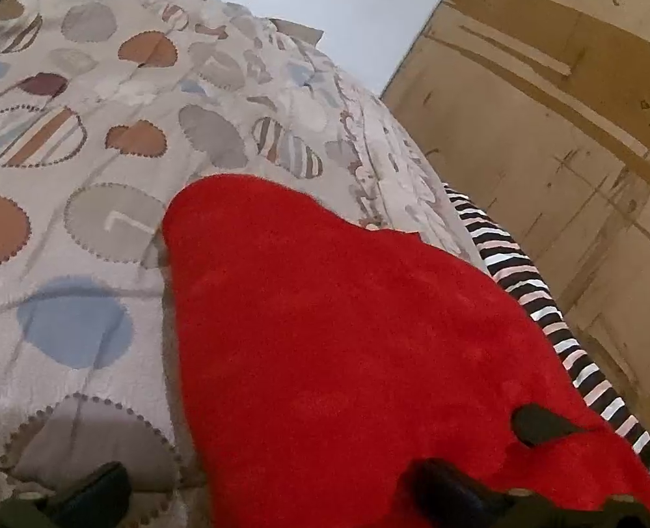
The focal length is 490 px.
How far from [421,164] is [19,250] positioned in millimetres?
571

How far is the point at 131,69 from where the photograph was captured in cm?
38.9

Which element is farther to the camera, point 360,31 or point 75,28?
point 360,31

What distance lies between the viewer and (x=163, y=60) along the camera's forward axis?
42.5 centimetres

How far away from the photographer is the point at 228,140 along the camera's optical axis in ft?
1.312

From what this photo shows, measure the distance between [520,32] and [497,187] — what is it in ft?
1.512

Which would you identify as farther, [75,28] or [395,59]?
[395,59]

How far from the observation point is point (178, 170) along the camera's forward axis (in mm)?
319

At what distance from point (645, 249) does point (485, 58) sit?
0.711 m

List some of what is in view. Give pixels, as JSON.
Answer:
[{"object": "red cloth", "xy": [334, 356]}]

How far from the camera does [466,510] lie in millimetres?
107

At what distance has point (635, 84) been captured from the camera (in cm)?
81.7

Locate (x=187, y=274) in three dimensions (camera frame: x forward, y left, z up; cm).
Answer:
(20.6, 6.0, -0.4)

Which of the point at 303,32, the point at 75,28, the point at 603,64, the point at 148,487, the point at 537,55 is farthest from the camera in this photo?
the point at 303,32

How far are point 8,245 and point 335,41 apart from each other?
1435 millimetres

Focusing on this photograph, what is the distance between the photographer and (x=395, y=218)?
0.475 meters

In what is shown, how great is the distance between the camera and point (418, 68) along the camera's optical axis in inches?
56.80

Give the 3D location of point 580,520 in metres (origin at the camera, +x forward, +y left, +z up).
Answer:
(0.079, -0.055, -0.050)
